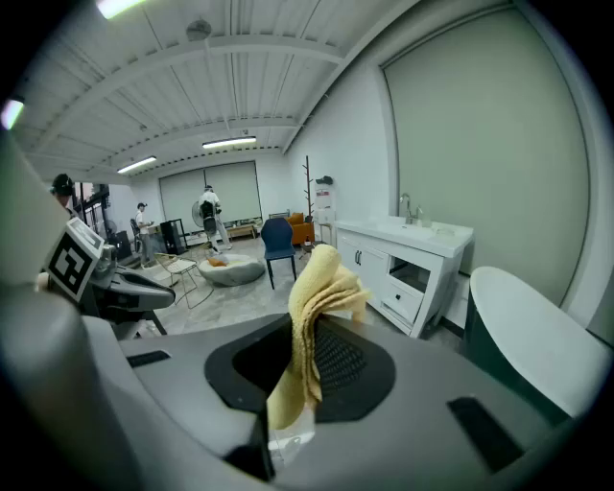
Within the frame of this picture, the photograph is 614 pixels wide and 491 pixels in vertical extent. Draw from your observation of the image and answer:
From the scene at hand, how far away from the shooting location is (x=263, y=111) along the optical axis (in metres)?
2.306

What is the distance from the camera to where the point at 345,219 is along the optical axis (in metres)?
2.066

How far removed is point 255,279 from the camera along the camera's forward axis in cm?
203.1

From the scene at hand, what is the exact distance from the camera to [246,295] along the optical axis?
1668mm

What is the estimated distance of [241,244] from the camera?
12.859 feet

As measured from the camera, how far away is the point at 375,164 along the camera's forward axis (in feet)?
4.434

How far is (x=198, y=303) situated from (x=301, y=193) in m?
3.282

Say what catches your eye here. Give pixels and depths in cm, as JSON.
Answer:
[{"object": "folded yellow cloth", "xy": [318, 289], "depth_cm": 10.1}]

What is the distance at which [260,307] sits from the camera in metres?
1.453

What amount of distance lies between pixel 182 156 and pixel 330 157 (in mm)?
4545

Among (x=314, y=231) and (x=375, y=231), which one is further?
(x=314, y=231)

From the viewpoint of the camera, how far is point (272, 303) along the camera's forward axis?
4.913 ft

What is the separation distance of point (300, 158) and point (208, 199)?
7.871ft

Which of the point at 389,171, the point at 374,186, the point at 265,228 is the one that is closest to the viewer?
the point at 389,171

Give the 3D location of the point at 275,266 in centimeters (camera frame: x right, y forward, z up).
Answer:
(-52.7, 240.7, -41.3)

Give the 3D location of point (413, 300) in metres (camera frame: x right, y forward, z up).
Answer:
(0.630, 0.707, -0.347)

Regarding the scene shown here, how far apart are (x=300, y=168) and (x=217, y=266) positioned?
117.79 inches

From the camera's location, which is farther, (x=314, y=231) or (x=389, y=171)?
(x=314, y=231)
